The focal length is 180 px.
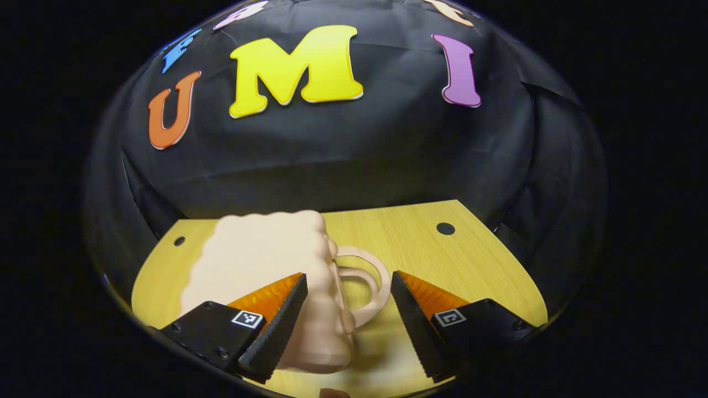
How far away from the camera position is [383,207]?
50.6 centimetres

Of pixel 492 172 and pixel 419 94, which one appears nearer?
pixel 419 94

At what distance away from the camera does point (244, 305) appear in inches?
2.91

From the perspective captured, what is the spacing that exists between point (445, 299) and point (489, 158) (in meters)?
0.54

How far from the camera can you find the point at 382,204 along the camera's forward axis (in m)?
0.50

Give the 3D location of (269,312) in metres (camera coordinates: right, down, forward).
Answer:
(-0.049, 0.074, 0.074)

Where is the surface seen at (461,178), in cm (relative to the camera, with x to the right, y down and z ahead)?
(32.3, -7.6, 45.2)

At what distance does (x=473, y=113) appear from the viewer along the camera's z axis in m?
0.34

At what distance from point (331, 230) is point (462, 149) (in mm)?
437

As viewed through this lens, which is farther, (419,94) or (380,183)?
(380,183)

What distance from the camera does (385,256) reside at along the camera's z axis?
34.7 centimetres

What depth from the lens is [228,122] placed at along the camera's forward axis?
0.32 meters

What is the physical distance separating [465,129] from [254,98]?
1.789 ft

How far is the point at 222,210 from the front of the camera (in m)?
0.46

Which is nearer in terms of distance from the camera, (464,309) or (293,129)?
(464,309)

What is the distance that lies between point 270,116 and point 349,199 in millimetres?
322

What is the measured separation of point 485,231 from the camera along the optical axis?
1.226 ft

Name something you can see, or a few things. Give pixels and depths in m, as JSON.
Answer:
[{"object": "wooden bench", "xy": [443, 254], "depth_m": 0.332}]
